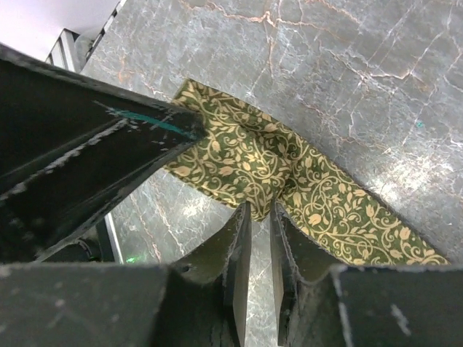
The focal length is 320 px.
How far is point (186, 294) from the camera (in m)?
0.042
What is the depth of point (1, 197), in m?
0.088
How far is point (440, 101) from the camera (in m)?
0.144
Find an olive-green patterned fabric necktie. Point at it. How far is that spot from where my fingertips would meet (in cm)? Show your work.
Where the fingertips would meet: pixel (260, 208), depth ≈ 15.0 cm
Olive-green patterned fabric necktie: pixel (255, 164), depth ≈ 15.7 cm
Ahead = object depth − fingertip depth = 15.7 − 15.0 = 0.7 cm
Right of the fingertips ≈ -0.3 cm
Down from the fingertips ≈ -2.1 cm
Straight-line distance = √(ahead² + right² + down²) = √(0.7² + (-0.3)² + (-2.1)²) = 2.2 cm
